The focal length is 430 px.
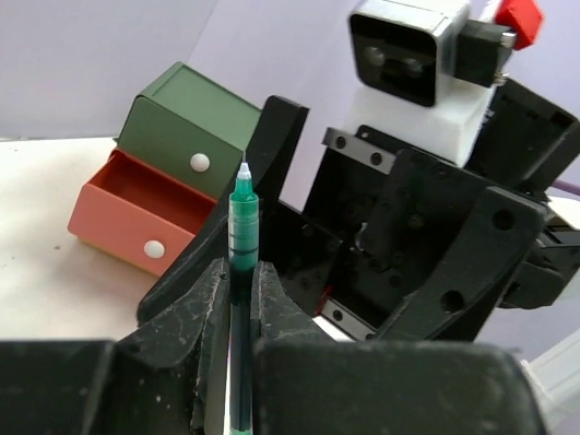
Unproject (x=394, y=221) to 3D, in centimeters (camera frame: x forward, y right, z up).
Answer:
(19.0, 4.5, -0.2)

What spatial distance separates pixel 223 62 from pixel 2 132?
43.3cm

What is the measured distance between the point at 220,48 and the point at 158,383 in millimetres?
915

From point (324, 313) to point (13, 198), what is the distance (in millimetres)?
497

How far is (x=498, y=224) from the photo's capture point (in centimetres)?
15.6

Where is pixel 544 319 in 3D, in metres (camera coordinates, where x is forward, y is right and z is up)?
(0.750, 0.430, -0.173)

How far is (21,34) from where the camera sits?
0.58 metres

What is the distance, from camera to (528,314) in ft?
2.49

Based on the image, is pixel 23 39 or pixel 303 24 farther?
pixel 303 24

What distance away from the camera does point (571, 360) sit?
1.491 feet

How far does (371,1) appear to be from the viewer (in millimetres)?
174

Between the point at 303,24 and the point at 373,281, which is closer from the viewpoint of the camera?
the point at 373,281

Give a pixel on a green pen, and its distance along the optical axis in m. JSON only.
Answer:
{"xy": [243, 230], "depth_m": 0.137}

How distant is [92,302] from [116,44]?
47.5 cm

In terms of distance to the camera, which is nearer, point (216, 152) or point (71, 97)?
point (216, 152)

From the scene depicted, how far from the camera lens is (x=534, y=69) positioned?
25.81 inches

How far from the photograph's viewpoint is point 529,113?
0.726 ft

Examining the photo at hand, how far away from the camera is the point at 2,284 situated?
1.408 feet
